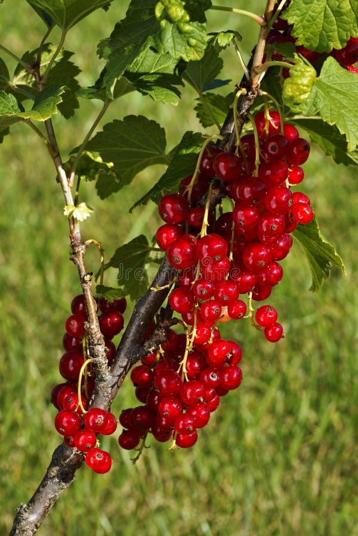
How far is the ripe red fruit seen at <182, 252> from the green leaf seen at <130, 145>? 8.4 cm.
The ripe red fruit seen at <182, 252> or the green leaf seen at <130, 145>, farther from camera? The green leaf.
